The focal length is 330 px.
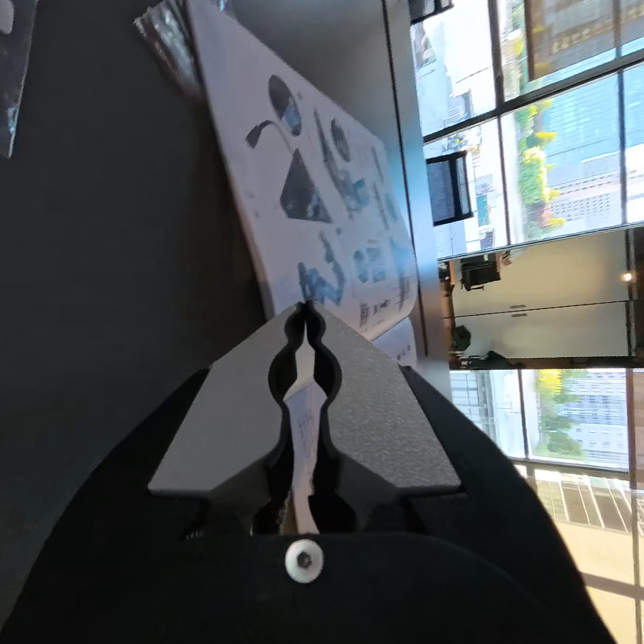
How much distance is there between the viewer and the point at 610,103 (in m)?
2.677

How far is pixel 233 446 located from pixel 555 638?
6.0 cm

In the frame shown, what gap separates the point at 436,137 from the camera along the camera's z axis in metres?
3.256

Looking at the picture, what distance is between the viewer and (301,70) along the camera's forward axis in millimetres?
240

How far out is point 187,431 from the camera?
7.4cm

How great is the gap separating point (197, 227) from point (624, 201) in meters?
3.675

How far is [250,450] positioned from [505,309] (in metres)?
3.529

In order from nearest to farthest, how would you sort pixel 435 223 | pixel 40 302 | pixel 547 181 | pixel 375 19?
pixel 40 302, pixel 375 19, pixel 435 223, pixel 547 181

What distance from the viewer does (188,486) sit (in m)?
0.062

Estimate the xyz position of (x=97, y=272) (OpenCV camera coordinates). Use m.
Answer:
(-0.074, -0.016, 0.105)

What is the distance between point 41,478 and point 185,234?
0.097m

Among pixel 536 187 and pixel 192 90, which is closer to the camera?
pixel 192 90

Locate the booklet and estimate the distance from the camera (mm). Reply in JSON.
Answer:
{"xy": [300, 163], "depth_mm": 219}

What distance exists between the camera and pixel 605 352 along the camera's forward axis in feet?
9.007

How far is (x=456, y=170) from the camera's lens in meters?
2.270

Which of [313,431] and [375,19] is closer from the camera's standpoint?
[313,431]

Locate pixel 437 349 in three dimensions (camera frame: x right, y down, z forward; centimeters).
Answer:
(19.5, 5.0, 56.5)

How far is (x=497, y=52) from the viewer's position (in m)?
2.967
